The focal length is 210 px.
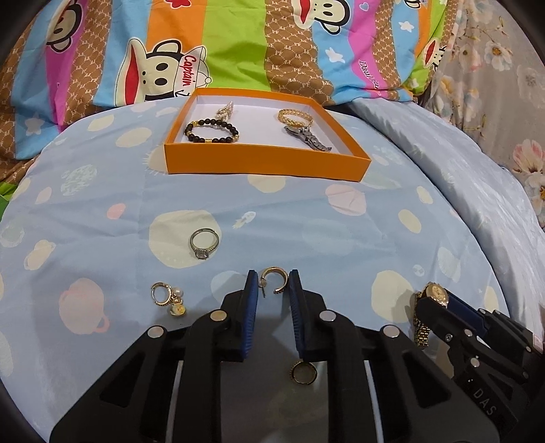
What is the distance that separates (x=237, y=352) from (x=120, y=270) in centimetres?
10.4

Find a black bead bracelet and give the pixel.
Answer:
(211,131)

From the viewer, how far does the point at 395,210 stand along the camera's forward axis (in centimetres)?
20.8

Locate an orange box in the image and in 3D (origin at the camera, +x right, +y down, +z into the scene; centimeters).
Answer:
(265, 163), at (-0.6, -5.3, 18.9)

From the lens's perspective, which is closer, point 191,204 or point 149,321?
point 149,321

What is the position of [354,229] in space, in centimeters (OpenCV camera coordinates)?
(7.2, 0.7, 17.5)

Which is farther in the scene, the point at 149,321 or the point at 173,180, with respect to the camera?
the point at 173,180

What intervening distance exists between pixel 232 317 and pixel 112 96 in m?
0.492

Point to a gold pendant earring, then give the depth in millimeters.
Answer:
(177, 308), 107 millimeters

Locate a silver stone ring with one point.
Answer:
(203, 242)

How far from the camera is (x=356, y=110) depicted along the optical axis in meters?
0.424

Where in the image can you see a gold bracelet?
(294, 117)

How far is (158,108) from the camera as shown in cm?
27.5

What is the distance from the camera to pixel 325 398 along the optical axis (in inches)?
3.38

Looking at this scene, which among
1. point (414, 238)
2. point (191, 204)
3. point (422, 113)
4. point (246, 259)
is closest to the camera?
point (246, 259)

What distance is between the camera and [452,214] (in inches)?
9.30

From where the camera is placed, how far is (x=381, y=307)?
0.424 ft

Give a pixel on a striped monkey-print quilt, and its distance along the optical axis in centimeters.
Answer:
(238, 44), 34.1 centimeters

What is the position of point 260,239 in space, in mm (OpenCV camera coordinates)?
(-8, 13, 151)

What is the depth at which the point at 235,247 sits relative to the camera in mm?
143

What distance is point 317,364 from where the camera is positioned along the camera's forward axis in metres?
0.099

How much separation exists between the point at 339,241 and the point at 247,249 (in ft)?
0.242

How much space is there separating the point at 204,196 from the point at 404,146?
373 mm
